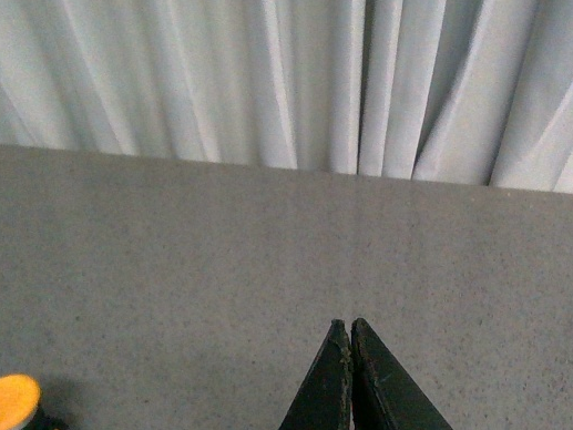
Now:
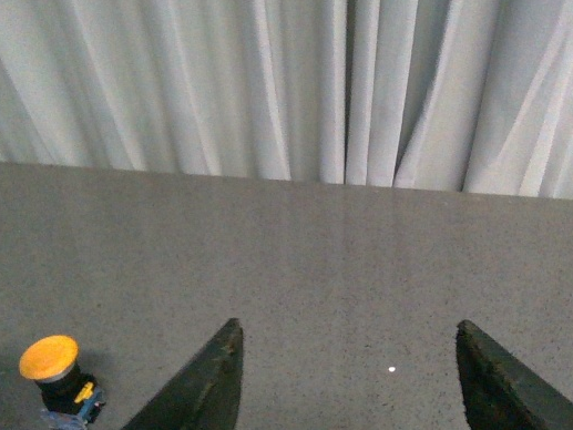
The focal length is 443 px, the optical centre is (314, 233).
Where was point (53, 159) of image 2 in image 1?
[34, 140]
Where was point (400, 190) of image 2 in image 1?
[421, 182]
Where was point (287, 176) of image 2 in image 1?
[294, 165]
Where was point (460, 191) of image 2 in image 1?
[487, 185]
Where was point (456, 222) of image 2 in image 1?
[484, 222]
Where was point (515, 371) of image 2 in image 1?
on the gripper
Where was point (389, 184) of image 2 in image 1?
[408, 175]
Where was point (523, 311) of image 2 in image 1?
[571, 335]
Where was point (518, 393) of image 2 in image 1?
on the gripper
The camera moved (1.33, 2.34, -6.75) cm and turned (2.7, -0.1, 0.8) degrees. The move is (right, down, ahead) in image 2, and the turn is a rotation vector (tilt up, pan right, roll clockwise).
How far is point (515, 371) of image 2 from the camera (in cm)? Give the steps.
In image 1: it moves with the camera, so can't triangulate
Depth by eye ≈ 7.9 cm
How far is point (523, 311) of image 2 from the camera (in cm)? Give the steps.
In image 1: (571, 335)
Lens distortion: small
With the camera's turn undone = (571, 335) rotated by (-2.7, 0.1, -0.8) degrees = (577, 354)
Disparity in x = 577 − 523 = 54 px
Pixels from centre = 577 − 314 = 263 px
Depth = (focal length × move right − pixels from centre × move ahead) / disparity = (443 × 1.33 − 263 × (-6.75)) / 54 = (589.19 − (-1775.25)) / 54 = 2364.44 / 54 = 43.8 cm
